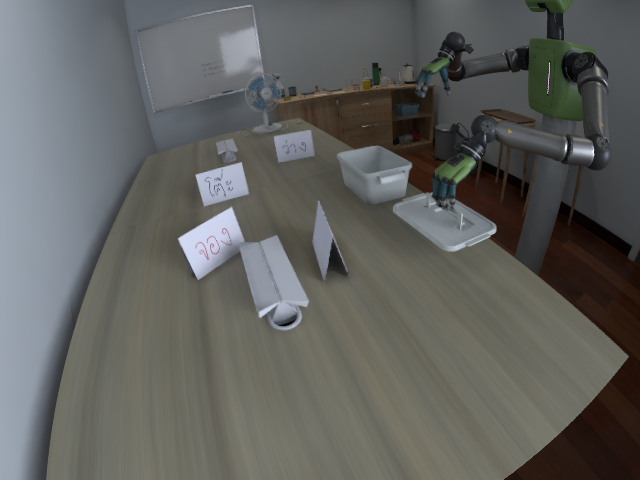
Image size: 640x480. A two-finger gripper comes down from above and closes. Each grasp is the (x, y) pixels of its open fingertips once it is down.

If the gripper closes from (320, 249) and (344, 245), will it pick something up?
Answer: No

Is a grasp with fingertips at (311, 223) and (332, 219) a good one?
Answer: Yes

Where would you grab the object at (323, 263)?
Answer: [[311, 227], [334, 223]]

